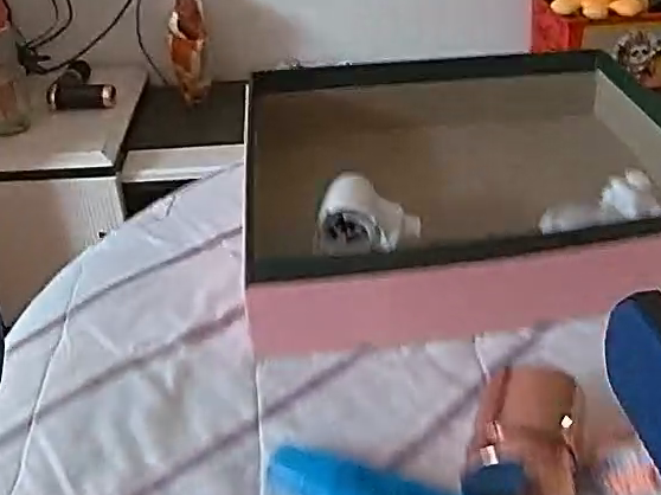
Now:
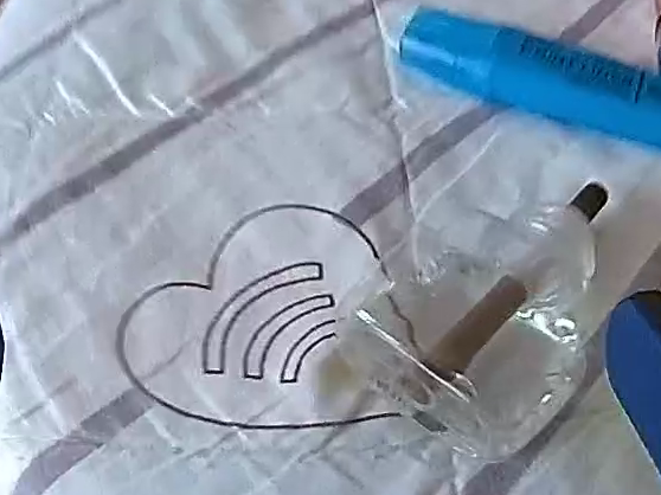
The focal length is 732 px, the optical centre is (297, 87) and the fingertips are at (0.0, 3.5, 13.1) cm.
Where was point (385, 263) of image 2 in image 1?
out of view
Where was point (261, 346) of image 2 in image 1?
out of view
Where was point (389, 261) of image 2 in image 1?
out of view
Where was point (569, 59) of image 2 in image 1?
[389, 491]
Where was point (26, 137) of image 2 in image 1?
out of view
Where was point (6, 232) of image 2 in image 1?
out of view
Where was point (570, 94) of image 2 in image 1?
out of view
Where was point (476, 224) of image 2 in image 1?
out of view
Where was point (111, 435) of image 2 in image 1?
out of view
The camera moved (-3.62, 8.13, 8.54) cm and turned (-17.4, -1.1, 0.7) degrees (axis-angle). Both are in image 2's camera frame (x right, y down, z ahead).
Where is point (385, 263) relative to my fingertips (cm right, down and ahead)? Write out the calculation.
Match in image 1: out of view, so can't triangulate
Depth by eye ~ 16.6 cm
Right of the camera = (x - centre x) * depth / focal length = (385 - 297) * 16.6 / 732 = 2.0 cm
Down from the camera = (y - centre y) * depth / focal length = (263 - 87) * 16.6 / 732 = 4.0 cm
From the fingertips = (right, down, depth) - fingertips = (2.0, 4.0, 16.6) - (0.0, 3.5, 13.1) = (2.0, 0.5, 3.5) cm
Would closing now pinch that exact spot? no
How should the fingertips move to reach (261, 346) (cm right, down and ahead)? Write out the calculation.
Match in image 1: out of view, so can't triangulate
Depth by eye ~ 15.2 cm
Right of the camera ~ -0.8 cm
Down from the camera ~ 5.6 cm
From the fingertips = (right, down, depth) - fingertips = (-0.8, 5.6, 15.2) - (0.0, 3.5, 13.1) = (-0.8, 2.1, 2.1) cm
Would closing now pinch that exact spot? no
